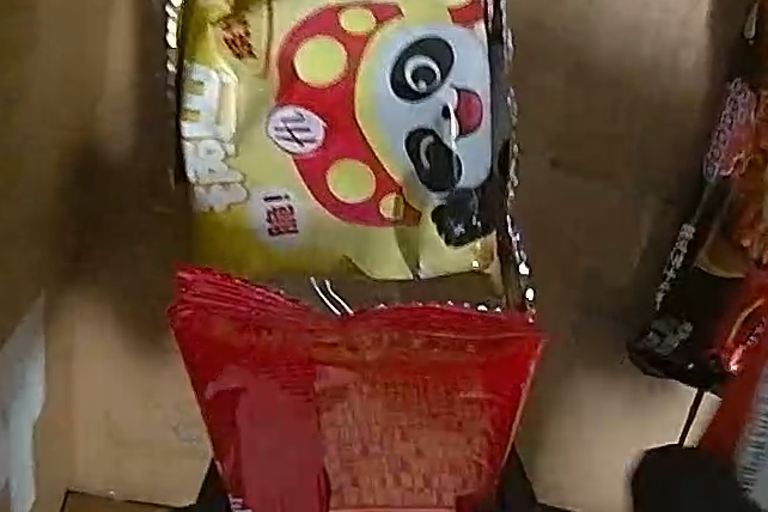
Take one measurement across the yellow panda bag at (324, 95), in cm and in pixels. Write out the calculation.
Physical span ≈ 6.2 cm
Edges: (180, 101), (506, 89)
Apparent span = sqrt((506 - 180)^2 + (101 - 89)^2) = 326 px
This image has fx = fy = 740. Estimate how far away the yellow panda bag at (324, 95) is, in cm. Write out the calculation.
Depth = focal length * physical span / apparent span = 740 * 6.2 / 326 = 14.1 cm
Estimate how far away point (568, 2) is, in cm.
17.6
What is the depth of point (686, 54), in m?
0.186
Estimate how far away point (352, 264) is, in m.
0.141
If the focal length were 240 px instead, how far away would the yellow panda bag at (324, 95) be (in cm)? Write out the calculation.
Depth = focal length * physical span / apparent span = 240 * 6.2 / 326 = 4.6 cm
